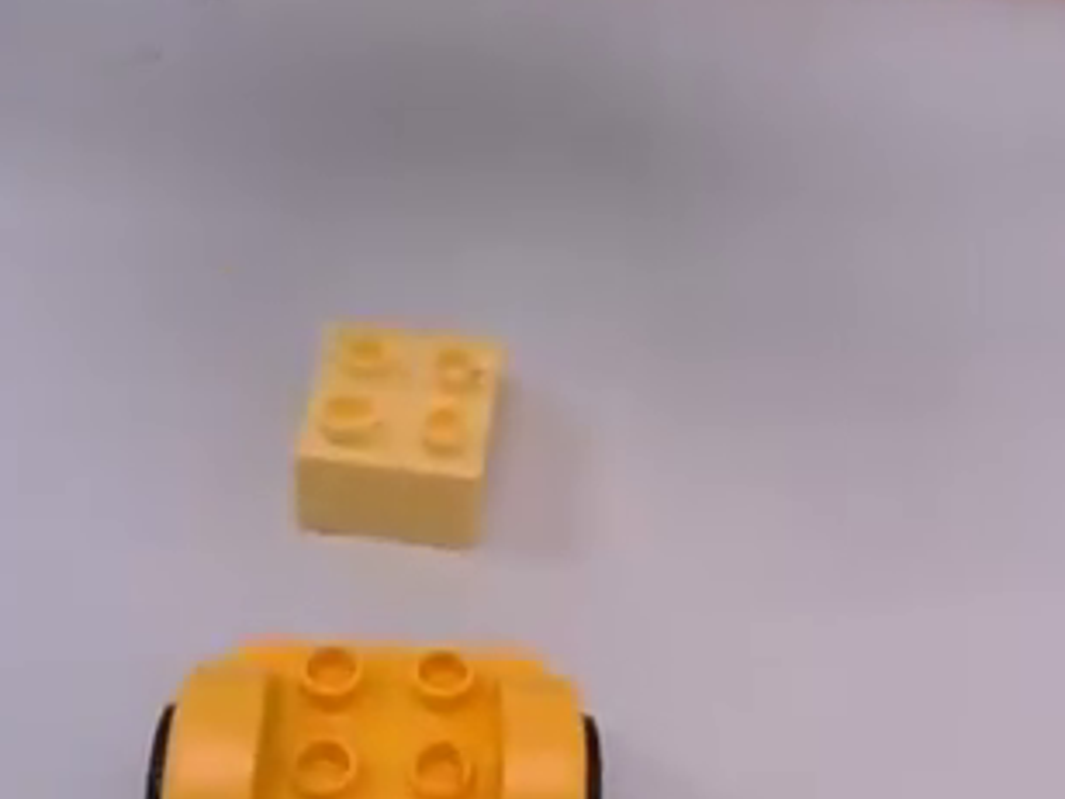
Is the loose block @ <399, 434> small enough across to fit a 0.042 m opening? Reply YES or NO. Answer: YES
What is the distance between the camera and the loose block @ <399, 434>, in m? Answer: 0.236 m
